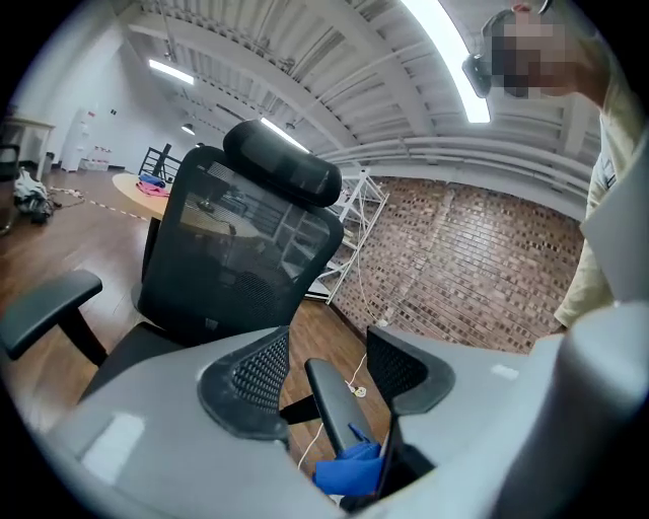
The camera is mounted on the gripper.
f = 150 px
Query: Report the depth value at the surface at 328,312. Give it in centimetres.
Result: 210.2 centimetres
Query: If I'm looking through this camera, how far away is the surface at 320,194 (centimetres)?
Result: 41.7 centimetres
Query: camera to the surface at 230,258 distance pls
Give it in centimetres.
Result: 36.0 centimetres
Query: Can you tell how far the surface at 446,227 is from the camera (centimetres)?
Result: 144.2 centimetres
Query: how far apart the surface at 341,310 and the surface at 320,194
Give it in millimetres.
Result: 1999 millimetres
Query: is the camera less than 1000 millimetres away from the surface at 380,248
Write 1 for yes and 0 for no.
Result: 0
